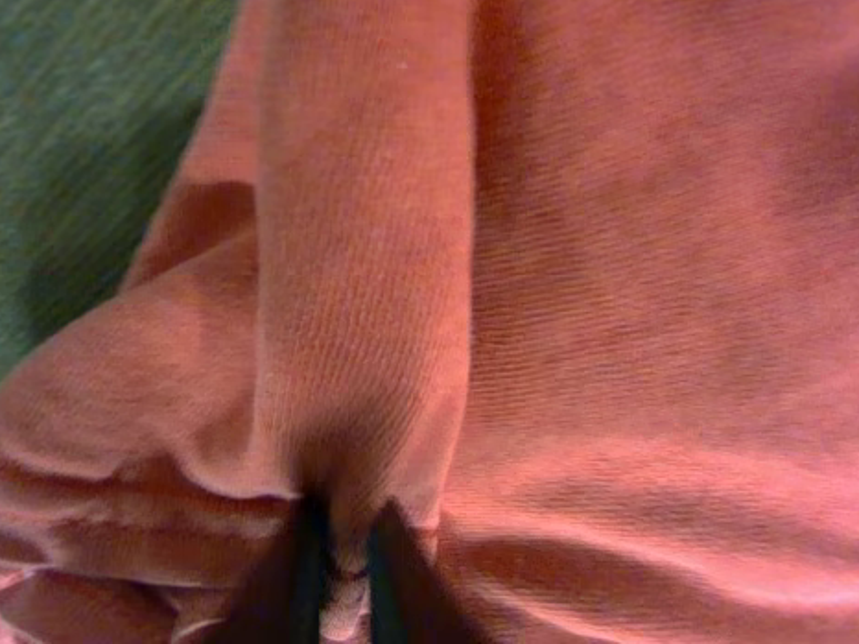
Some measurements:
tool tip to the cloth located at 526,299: 5 cm.
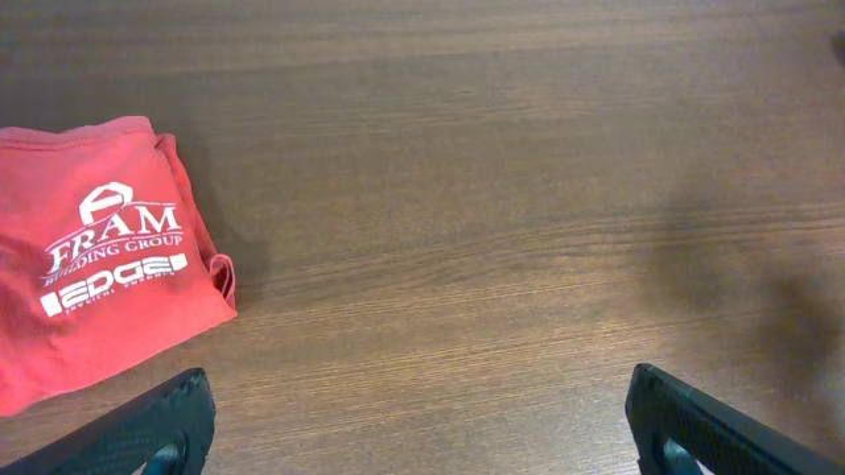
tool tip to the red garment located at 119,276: 29 cm.
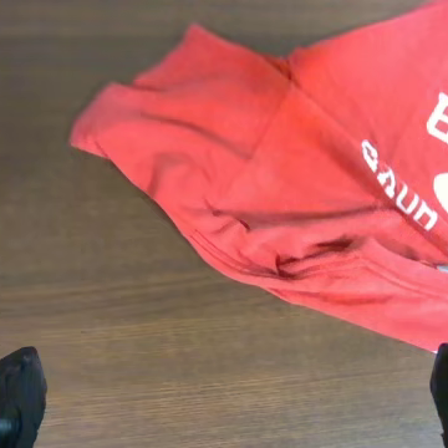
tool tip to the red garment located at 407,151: 35 cm.
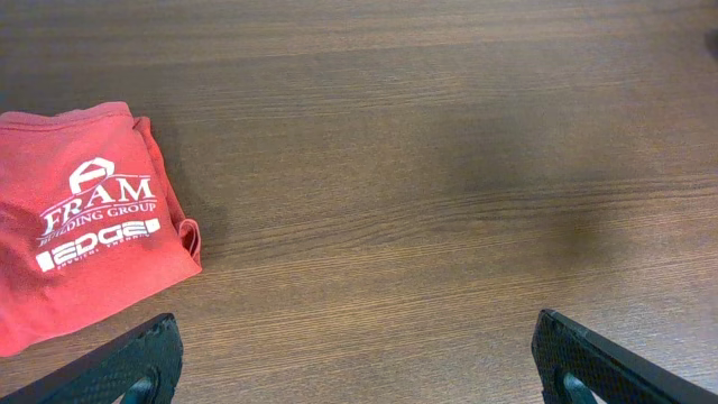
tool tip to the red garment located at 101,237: 29 cm.
